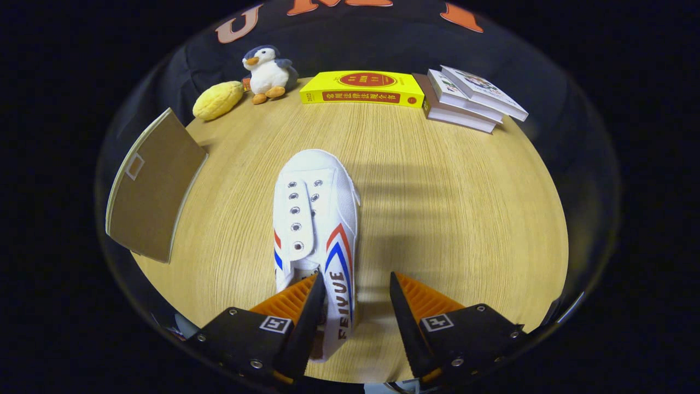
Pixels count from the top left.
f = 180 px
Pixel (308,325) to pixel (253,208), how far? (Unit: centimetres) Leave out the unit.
19
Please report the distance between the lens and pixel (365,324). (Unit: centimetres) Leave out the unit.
15
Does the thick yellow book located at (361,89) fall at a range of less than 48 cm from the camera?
yes
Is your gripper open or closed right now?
My gripper is open, with a gap between its two fingers.
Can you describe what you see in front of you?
I see a wooden tabletop with a white sneaker marked with red and blue stripes near my gripper. At the back are a penguin plush, a yellow rounded object, a thick yellow book and a small stack of other books. A brown panel-like object stands on the left, and there is dark fabric with orange letters behind the table.
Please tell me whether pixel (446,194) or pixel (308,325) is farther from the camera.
pixel (446,194)
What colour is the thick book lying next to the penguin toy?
Yellow with red
